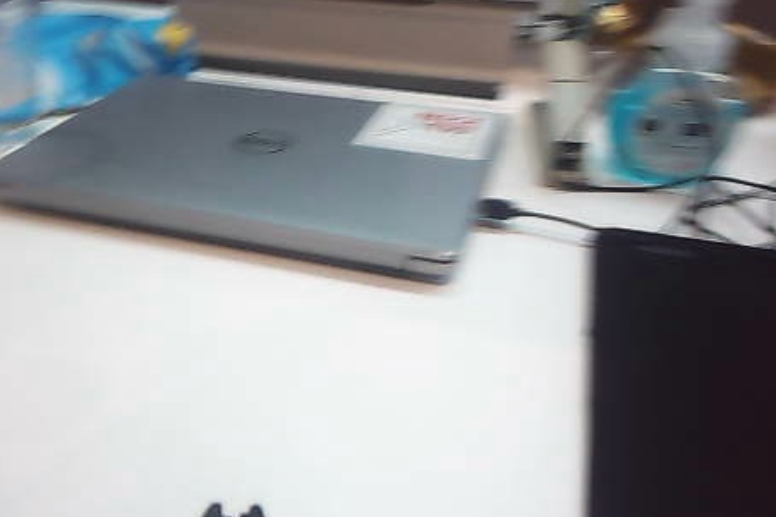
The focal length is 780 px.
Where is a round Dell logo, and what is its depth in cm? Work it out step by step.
Position in the image: (268, 141)
Opposite edges: (234, 141), (291, 141)
Size in pixels = 291 - 234 = 57 px
Physical size ≈ 4.1 cm
Distance from the camera = focal length · physical size / size in pixels = 780 · 4.1 / 57 = 56.1 cm
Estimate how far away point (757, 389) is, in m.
0.361
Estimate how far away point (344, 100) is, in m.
0.642
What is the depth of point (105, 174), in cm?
52.2
